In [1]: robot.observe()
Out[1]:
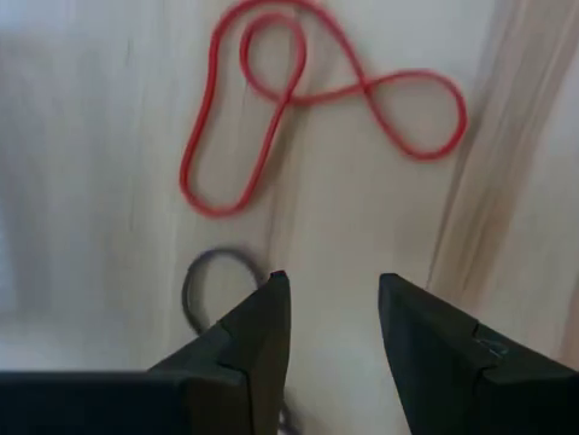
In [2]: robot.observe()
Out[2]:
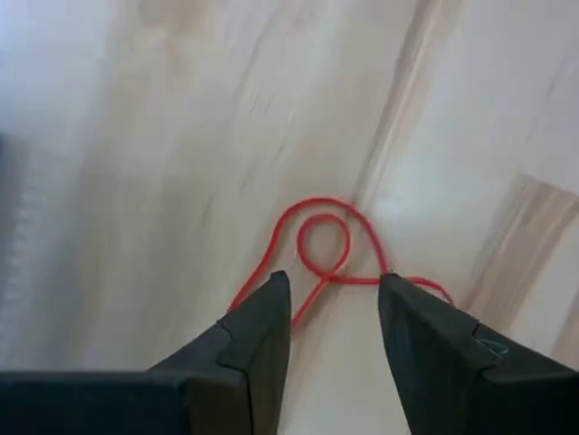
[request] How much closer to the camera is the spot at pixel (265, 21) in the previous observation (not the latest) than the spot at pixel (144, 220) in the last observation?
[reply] 4.0 centimeters
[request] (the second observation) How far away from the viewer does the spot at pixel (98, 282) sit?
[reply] 16.1 centimeters
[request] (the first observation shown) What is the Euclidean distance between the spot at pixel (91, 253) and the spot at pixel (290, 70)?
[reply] 9.7 centimeters
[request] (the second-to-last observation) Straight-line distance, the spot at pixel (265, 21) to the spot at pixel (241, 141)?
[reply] 3.7 centimeters
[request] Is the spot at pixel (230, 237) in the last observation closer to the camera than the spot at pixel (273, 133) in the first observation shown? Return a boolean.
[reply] False
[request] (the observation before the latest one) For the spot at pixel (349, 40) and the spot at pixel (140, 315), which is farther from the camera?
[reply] The spot at pixel (140, 315)
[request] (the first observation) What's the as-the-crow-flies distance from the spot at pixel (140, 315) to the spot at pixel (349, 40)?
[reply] 12.1 centimeters
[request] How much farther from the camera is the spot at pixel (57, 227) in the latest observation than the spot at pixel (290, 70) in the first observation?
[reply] 3.9 centimeters
